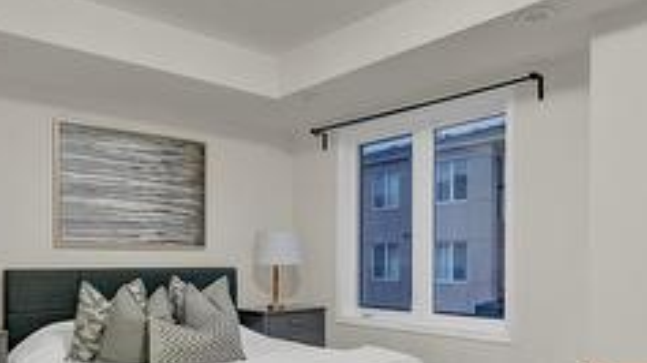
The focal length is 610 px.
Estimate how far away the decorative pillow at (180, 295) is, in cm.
386.6
